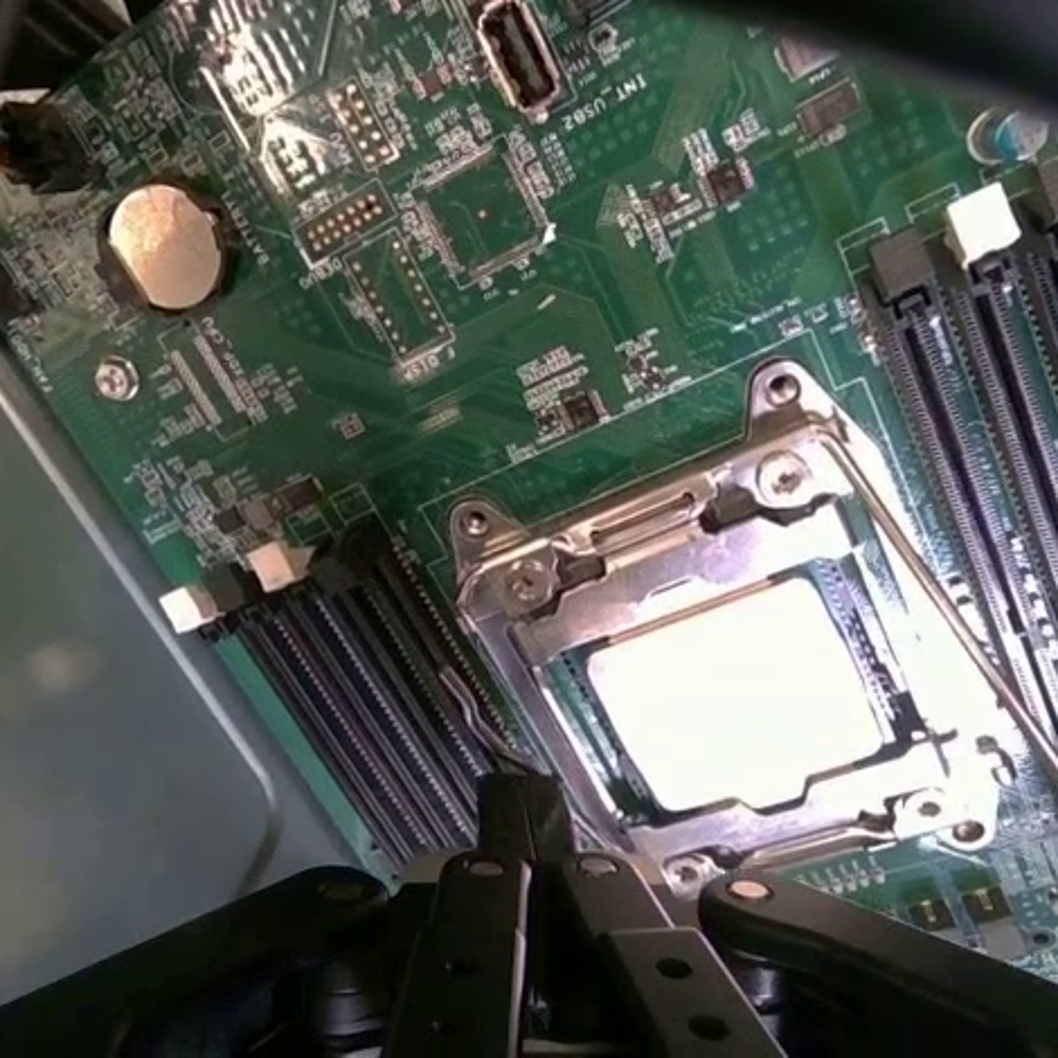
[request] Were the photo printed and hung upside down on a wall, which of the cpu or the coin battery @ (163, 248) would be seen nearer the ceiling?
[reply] the cpu
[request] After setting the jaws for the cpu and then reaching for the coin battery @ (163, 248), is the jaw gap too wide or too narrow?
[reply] too wide
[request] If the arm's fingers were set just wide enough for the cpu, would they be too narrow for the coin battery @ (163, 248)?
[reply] no
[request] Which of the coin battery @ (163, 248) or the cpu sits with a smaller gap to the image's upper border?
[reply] the coin battery
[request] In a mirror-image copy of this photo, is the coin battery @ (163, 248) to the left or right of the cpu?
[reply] right
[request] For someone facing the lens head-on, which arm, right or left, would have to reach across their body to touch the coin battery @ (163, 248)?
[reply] left
